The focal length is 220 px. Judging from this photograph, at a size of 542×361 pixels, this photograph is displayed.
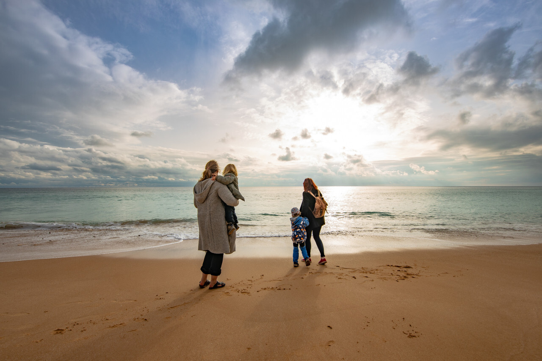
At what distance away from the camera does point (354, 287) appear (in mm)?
4355

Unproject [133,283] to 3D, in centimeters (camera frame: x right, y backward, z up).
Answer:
(-296, -475, -223)

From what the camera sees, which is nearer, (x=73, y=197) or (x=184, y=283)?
(x=184, y=283)

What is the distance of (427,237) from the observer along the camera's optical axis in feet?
33.5

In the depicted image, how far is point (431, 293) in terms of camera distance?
4102 mm

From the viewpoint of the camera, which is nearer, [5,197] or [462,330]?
[462,330]

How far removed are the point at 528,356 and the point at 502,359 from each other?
36 cm

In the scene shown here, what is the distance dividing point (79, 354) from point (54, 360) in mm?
231

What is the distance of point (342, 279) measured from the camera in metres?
4.87

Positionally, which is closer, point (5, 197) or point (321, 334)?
point (321, 334)

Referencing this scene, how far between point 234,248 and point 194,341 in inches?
62.9

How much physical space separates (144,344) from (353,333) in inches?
106

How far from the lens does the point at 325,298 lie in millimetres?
3930

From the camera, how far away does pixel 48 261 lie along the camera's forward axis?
628cm

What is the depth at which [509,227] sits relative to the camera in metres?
13.3

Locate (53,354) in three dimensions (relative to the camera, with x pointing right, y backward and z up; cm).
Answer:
(-257, -260, -205)

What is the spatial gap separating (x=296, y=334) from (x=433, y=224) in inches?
610

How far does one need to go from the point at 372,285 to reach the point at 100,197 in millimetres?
57950

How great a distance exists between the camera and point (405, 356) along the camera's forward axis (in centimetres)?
253

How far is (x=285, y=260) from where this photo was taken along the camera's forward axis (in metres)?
6.39

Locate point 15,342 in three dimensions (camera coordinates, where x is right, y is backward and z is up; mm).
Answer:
(-3232, -2785, -2051)

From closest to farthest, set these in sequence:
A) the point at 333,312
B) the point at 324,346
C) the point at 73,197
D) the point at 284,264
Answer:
the point at 324,346
the point at 333,312
the point at 284,264
the point at 73,197

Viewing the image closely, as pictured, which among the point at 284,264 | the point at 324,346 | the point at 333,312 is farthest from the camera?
the point at 284,264
